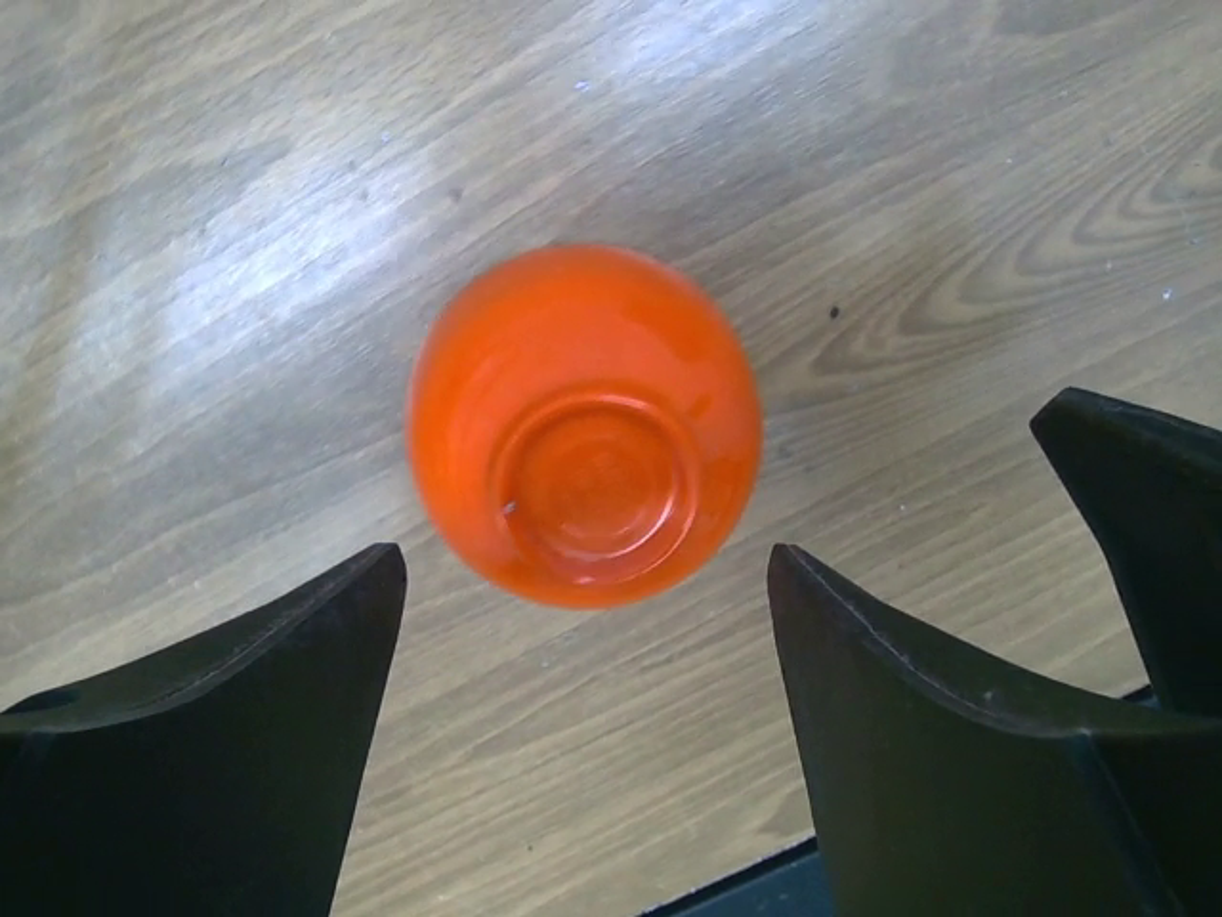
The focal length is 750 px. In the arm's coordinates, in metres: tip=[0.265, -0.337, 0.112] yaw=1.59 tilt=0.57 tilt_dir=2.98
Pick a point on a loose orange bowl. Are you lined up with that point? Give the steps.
Loose orange bowl: at (585, 425)
Going straight down, the gripper lands at: (573, 499)
Gap right in the picture ≈ 0.003 m
Gap up in the picture ≈ 0.018 m
Picture right, in the arm's axes = (cos(yaw), sin(yaw)) = (cos(1.59), sin(1.59)) = (-0.019, 1.000)
Picture up, in the arm's axes = (-sin(yaw), cos(yaw)) = (-1.000, -0.019)
Move = gap right × picture right + gap up × picture up = 0.003 × (-0.019, 1.000) + 0.018 × (-1.000, -0.019) = (-0.018, 0.003) m
Goal = tip + move = (0.265, -0.337) + (-0.018, 0.003) = (0.247, -0.334) m
Length of the move = √((-0.018)² + 0.003²) = 0.018 m
Lined up (within 0.02 m)? 0.018 < 0.02, so yes
